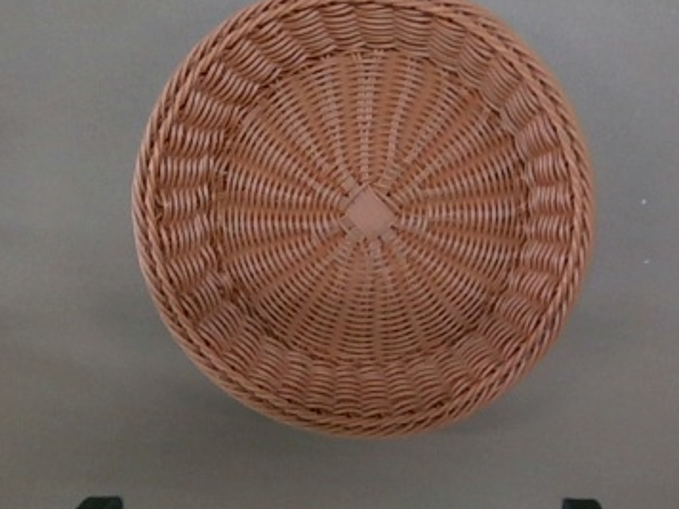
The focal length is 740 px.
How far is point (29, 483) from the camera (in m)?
0.561
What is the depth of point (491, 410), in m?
0.550
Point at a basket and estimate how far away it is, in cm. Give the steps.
Position in the image: (363, 204)
Opposite edges: (134, 206), (592, 206)
Size in the image = 592 - 134 = 458 px
Physical size ≈ 29.1 cm
Distance = focal length × physical size / size in the image = 740 × 29.1 / 458 = 47.0 cm
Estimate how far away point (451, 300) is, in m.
0.519
